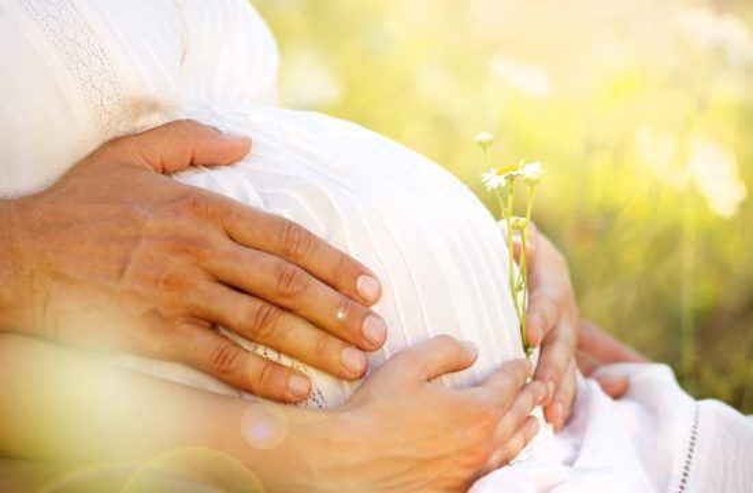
Operator: Let me know the depth of the bouquet of small daisies at <512, 222>. Measure in cm. Use a full sentence.
Robot: Along the camera's viewing axis, the bouquet of small daisies at <512, 222> is 80.1 centimetres out.
